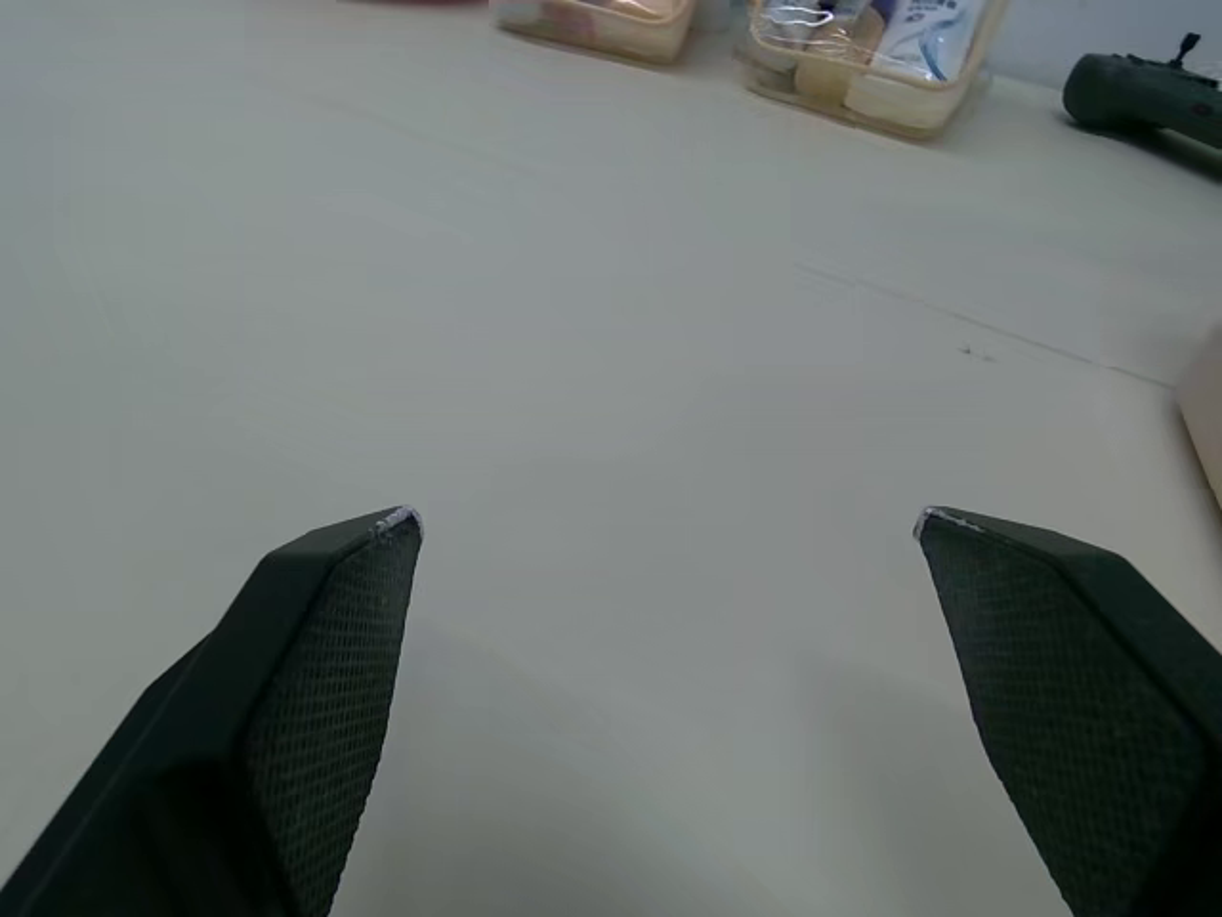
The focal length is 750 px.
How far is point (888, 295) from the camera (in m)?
0.27
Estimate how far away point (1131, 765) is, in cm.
6.2
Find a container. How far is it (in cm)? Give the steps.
Pixel: (884, 65)
Edge pixels: (743, 69), (980, 69)
Size in pixels = 980 - 743 = 237 px
True size ≈ 13.2 cm
Distance from the camera = focal length × true size / size in pixels = 750 × 13.2 / 237 = 41.8 cm
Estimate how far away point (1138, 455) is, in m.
0.22
